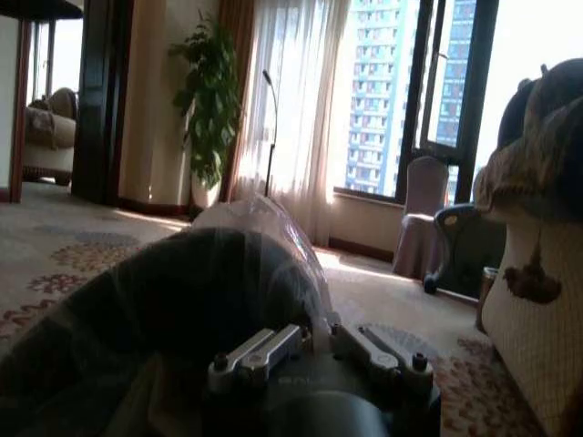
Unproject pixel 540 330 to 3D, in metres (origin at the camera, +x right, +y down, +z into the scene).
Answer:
(0.662, 0.216, 0.790)

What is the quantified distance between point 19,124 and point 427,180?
3547 millimetres

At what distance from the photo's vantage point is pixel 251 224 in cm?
23.5

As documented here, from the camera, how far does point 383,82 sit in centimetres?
334.8

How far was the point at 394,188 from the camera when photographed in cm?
331.0

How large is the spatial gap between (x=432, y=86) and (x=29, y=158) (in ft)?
15.625

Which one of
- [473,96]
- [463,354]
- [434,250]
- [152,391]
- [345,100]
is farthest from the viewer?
[345,100]

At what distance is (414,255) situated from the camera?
2.546 metres

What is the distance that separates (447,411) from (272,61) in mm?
3449

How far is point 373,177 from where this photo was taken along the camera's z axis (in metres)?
3.392

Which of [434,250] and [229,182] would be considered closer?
[434,250]

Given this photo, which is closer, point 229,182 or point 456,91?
point 456,91

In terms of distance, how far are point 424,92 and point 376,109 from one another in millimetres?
513

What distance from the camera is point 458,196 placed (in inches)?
118.93

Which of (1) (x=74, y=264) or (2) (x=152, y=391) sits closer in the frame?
(2) (x=152, y=391)

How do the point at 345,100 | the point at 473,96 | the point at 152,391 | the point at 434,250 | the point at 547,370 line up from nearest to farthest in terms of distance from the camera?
the point at 152,391, the point at 547,370, the point at 434,250, the point at 473,96, the point at 345,100

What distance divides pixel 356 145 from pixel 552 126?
2.866 meters

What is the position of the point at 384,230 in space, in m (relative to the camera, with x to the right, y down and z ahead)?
(0.968, 0.055, 3.158)

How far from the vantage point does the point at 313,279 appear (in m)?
0.222

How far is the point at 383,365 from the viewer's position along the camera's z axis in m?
0.136

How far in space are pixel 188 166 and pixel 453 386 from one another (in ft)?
10.764

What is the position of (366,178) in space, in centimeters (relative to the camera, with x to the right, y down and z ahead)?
(83.8, -39.0, 341.9)

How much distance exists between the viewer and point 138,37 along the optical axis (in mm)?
3141
